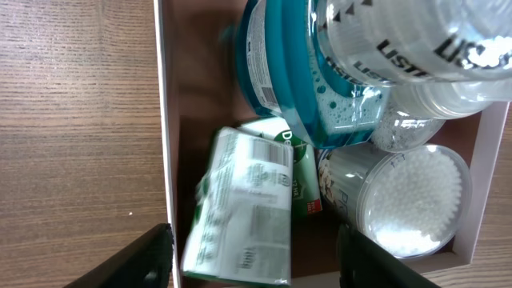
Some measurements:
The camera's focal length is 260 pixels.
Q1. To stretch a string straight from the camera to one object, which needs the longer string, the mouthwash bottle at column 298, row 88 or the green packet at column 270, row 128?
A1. The green packet.

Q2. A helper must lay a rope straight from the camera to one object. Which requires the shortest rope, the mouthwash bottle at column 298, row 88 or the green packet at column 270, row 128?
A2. The mouthwash bottle.

